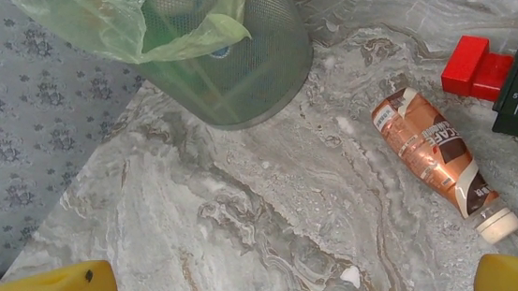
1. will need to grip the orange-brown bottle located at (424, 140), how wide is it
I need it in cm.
Around 4.7 cm, I'd say.
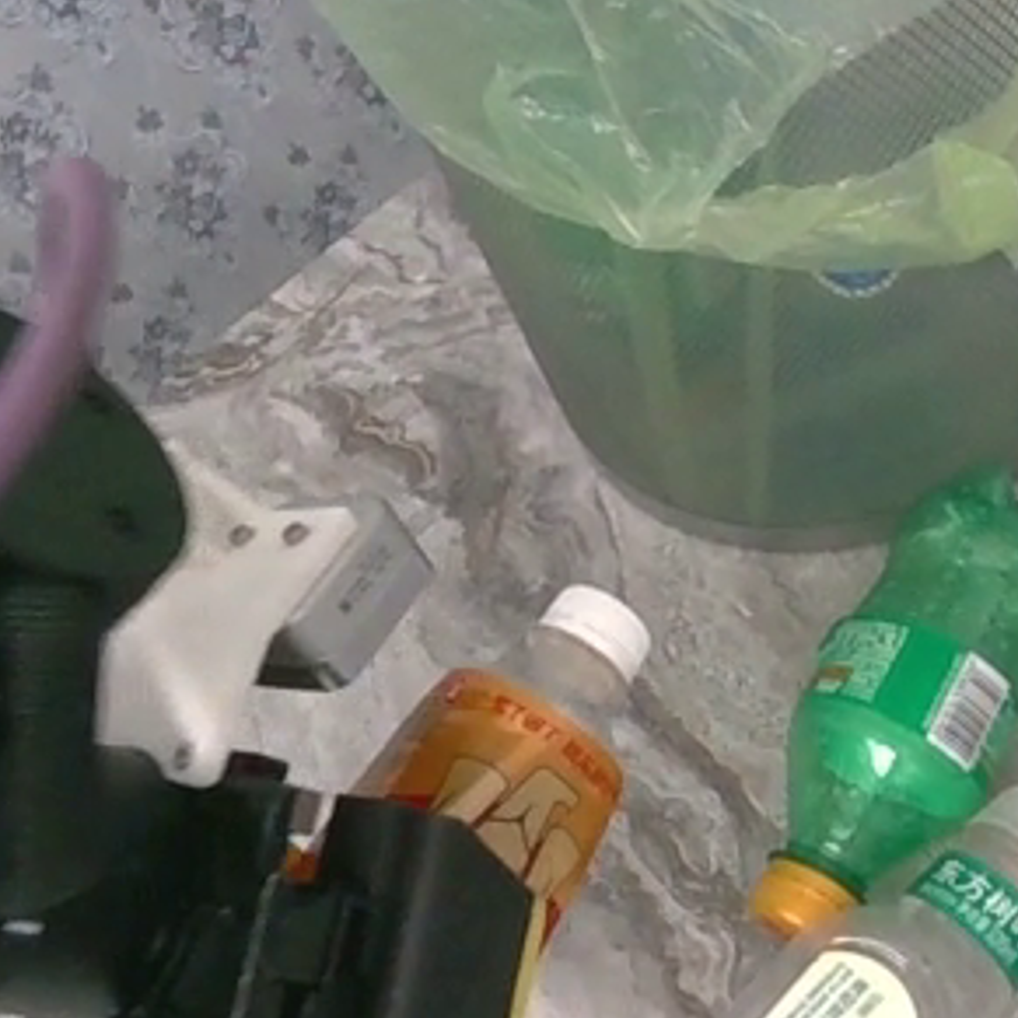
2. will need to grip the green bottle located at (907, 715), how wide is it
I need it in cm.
Around 5.8 cm, I'd say.
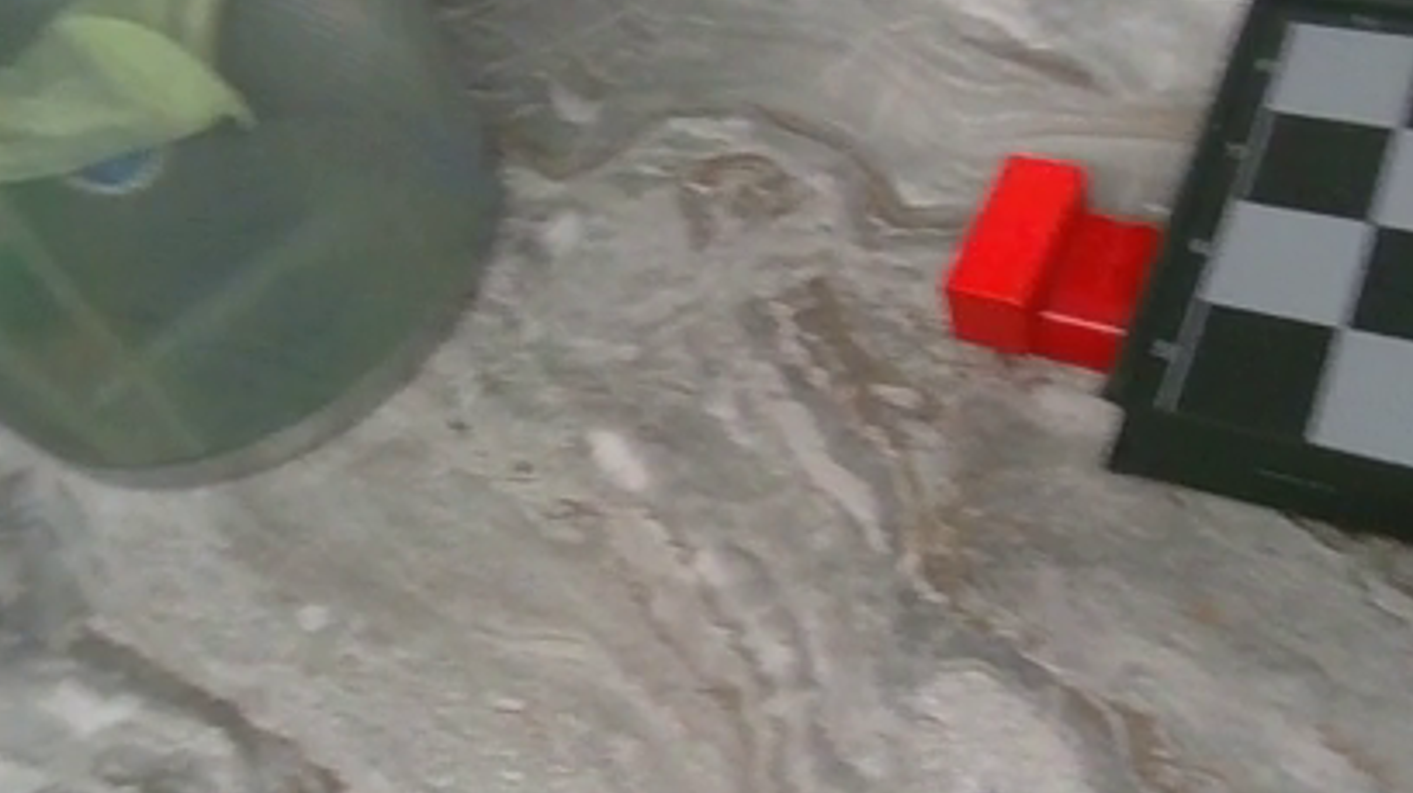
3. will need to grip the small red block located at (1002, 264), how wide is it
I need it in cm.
Around 3.1 cm, I'd say.
